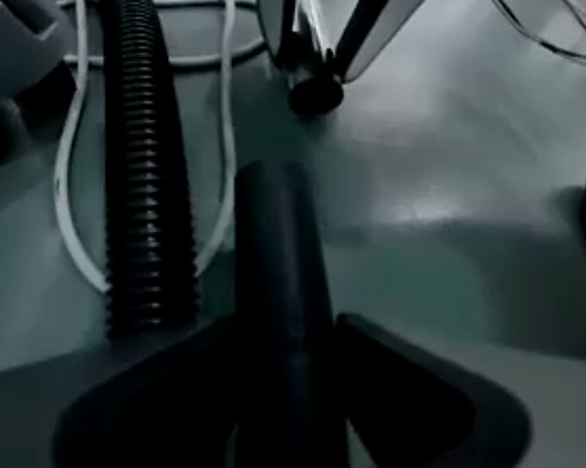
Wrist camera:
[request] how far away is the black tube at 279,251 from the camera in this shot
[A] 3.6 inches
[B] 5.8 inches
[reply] A
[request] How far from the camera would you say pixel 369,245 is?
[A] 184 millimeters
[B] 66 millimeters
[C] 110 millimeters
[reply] A
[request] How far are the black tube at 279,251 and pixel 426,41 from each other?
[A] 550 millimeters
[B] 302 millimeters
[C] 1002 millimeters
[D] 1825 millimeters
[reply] B
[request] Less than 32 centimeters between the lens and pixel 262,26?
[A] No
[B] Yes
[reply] B
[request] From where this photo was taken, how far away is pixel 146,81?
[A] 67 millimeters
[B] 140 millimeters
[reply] B
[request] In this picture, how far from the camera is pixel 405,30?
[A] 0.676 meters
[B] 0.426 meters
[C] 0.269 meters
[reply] C
